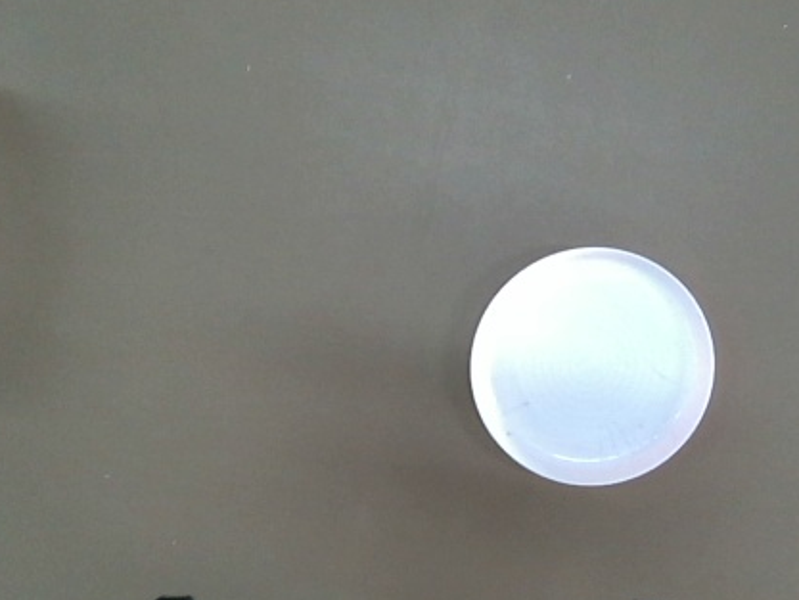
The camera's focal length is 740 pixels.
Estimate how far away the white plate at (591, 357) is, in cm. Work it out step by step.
Real size ≈ 18.2 cm
Opposite edges: (472, 366), (713, 366)
Size in pixels = 713 - 472 = 241 px
Depth = focal length · real size / size in pixels = 740 · 18.2 / 241 = 55.9 cm
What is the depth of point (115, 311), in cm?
59.3
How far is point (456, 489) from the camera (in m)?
0.60
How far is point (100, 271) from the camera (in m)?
0.59
